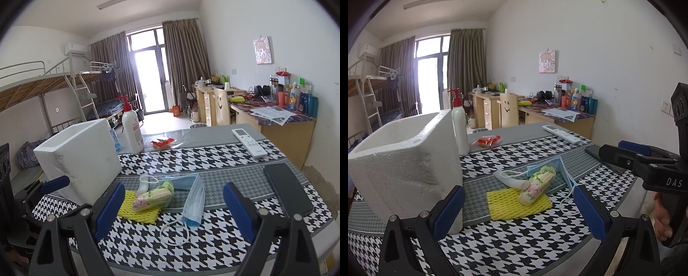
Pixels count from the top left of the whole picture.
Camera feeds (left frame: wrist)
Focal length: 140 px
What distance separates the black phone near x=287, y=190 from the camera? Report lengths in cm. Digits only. 19.0
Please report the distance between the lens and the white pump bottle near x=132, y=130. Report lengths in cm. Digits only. 43.2
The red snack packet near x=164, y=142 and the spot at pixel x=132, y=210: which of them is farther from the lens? red snack packet near x=164, y=142
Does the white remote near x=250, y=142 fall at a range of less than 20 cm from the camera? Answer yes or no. No
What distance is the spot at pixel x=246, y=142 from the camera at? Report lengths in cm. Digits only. 37.8
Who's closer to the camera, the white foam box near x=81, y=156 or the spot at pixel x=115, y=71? white foam box near x=81, y=156
